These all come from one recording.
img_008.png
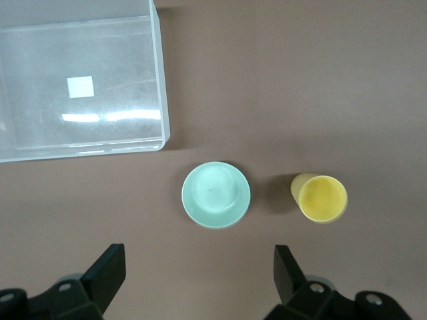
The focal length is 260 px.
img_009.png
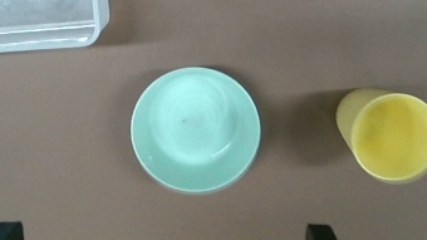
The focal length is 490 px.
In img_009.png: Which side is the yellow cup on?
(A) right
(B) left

A

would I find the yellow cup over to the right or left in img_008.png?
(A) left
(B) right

B

